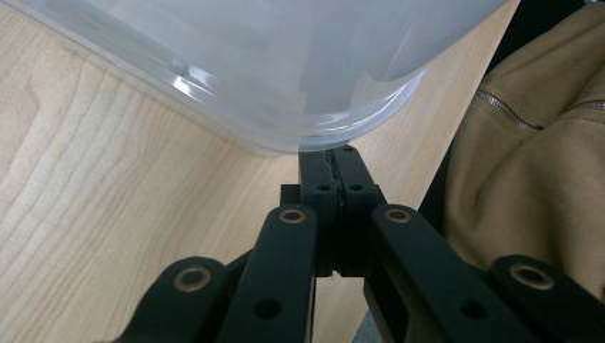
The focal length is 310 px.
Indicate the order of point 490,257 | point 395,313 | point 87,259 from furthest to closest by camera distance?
point 490,257 → point 87,259 → point 395,313

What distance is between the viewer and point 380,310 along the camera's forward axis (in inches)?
2.98

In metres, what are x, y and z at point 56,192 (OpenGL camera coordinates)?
(-0.147, -0.012, -0.184)

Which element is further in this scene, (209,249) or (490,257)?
(490,257)

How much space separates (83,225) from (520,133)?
1.148ft

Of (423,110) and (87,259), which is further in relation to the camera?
(423,110)

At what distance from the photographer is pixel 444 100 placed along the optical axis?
0.772 ft

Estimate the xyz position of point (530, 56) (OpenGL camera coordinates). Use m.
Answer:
(0.221, 0.112, -0.298)

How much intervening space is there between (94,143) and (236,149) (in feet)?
0.279

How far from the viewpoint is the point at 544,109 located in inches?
10.86

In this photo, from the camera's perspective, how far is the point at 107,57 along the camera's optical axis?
0.190 meters

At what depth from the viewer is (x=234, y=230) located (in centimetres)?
20.3

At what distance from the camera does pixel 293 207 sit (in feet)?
0.271

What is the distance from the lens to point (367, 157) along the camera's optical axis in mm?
222

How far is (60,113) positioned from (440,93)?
0.841 ft

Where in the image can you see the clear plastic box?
(286, 65)

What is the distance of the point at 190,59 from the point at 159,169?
72 millimetres

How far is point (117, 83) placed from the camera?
0.191 m
